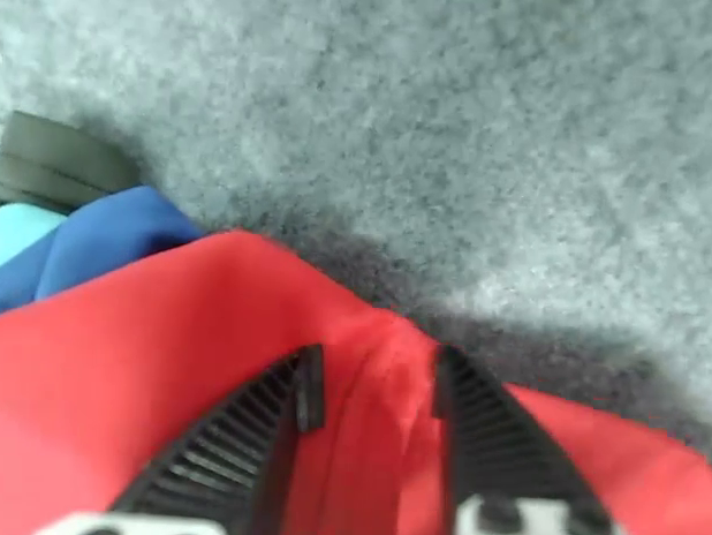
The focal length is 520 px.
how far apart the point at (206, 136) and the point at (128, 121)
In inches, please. 0.8
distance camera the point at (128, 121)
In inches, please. 5.2
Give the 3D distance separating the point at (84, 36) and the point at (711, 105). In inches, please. 5.8
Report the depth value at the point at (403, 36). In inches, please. 4.7
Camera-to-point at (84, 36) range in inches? 5.0
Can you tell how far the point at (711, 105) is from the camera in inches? 4.6
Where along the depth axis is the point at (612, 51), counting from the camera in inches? 4.6
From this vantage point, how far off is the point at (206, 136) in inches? 5.2
